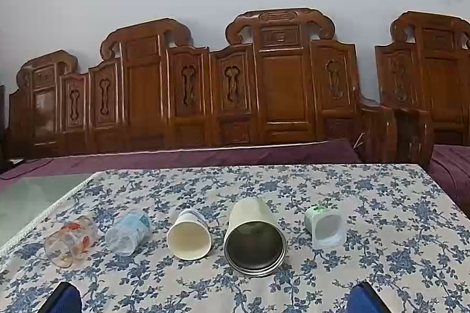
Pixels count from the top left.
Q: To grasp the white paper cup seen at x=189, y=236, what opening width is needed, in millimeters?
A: 75 millimeters
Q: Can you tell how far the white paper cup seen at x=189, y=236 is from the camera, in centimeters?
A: 52.9 centimeters
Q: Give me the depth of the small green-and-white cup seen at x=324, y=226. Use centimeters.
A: 51.1 centimeters
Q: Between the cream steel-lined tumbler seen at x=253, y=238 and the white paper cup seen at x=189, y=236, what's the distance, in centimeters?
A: 10.8 centimeters
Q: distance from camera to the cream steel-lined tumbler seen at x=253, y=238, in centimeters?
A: 48.6 centimeters
